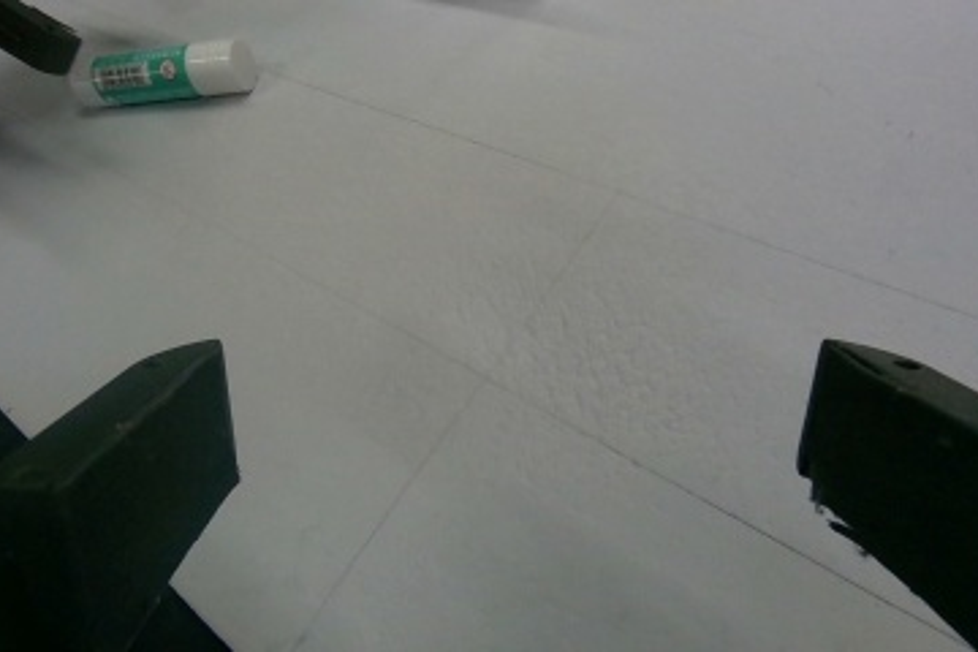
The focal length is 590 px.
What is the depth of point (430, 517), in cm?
17.9
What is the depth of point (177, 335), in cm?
23.5
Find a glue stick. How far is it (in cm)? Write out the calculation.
Location: (205, 69)
Endpoints: (71, 86), (255, 63)
Apparent span = √((255 - 71)² + (86 - 63)²) = 185 px
Actual span ≈ 10.3 cm
Depth = focal length × actual span / apparent span = 590 × 10.3 / 185 = 32.8 cm
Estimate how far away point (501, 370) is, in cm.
20.0
